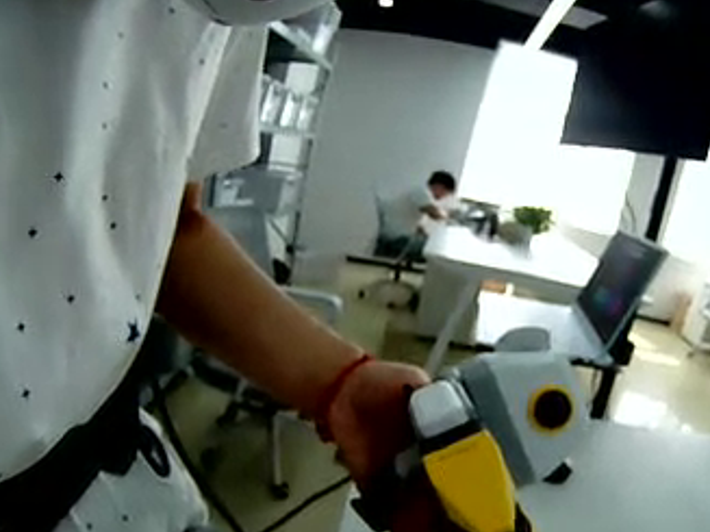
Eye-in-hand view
Operator: distance from camera to the spot at pixel (x=153, y=205), in cm? Use a full sentence.
Robot: Seen from the camera, the spot at pixel (x=153, y=205) lies at a depth of 21.9 cm.
Operator: Could you tell me how far apart the spot at pixel (x=467, y=155) and the spot at pixel (x=611, y=148) really are, in cm? Use a full sentence.
Robot: The Euclidean distance from the spot at pixel (x=467, y=155) to the spot at pixel (x=611, y=148) measures 331.1 cm.
Operator: How far is the spot at pixel (x=611, y=148) from where the picture was taken, in cm? Use a full sentence.
Robot: The estimated depth of the spot at pixel (x=611, y=148) from the camera is 82.9 cm.
